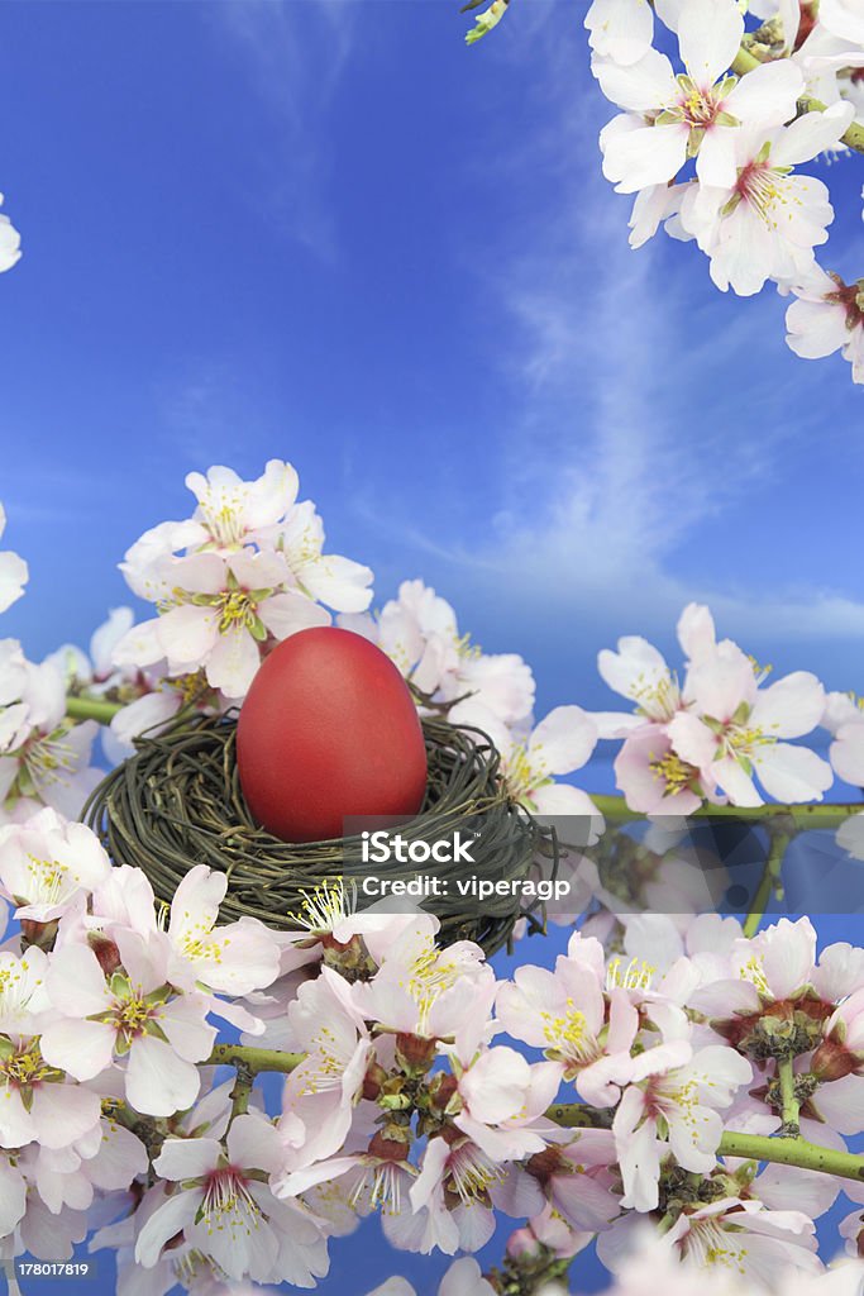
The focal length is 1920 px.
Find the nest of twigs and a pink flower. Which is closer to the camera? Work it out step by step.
Nest of twigs: at (280, 872), depth ≈ 47.9 cm
Pink flower: at (233, 1208), depth ≈ 40.6 cm
Comparison: 40.6 < 47.9
Closer to the camera: pink flower
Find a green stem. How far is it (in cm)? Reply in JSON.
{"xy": [768, 881], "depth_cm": 56.5}
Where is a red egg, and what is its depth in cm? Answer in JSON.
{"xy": [328, 738], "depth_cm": 49.7}
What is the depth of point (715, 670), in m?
0.536
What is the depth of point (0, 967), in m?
0.397
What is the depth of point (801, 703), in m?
0.534
